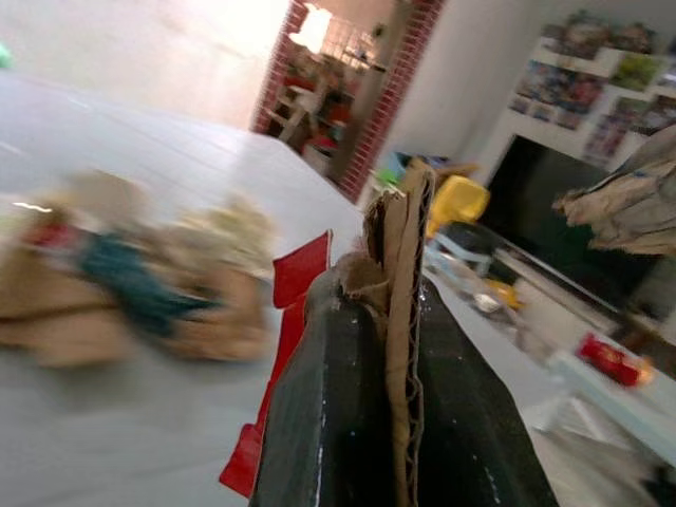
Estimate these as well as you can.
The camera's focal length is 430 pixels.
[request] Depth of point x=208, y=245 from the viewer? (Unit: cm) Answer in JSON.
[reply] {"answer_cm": 38.2}
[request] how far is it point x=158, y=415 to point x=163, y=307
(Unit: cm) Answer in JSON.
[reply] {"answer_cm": 7.1}
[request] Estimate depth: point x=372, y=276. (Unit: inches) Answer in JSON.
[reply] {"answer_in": 3.3}
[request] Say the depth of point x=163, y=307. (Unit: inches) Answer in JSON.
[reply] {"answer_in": 11.2}
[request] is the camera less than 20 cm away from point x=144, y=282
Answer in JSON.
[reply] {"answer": false}
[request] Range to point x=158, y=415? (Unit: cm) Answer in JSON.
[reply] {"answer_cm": 24.2}
